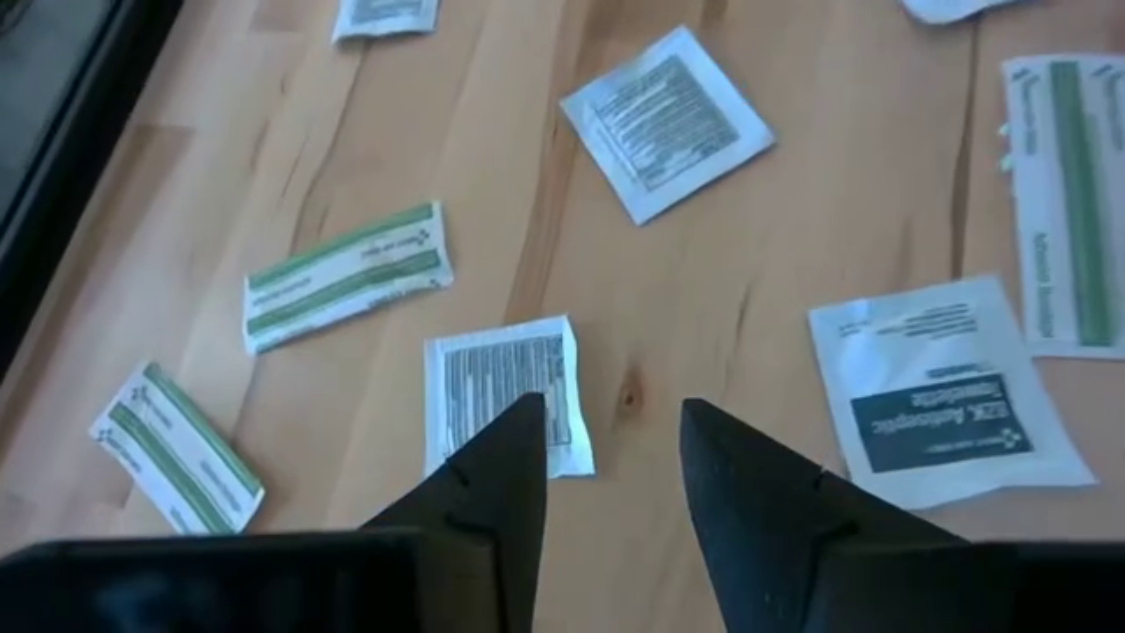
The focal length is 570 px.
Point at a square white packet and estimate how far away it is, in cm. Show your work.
Location: (951, 433)
Edges: (926, 289), (973, 495)
Apparent size = sqrt((973 - 926)**2 + (495 - 289)**2) = 211 px
Real size ~ 5.4 cm
Distance = focal length * real size / apparent size = 570 * 5.4 / 211 = 14.6 cm
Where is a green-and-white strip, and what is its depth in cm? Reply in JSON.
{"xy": [384, 262], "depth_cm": 20.9}
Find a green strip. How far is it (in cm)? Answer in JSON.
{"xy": [153, 375], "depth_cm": 22.6}
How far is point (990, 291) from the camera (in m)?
0.152
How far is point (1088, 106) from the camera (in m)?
0.158
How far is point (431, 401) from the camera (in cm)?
18.8
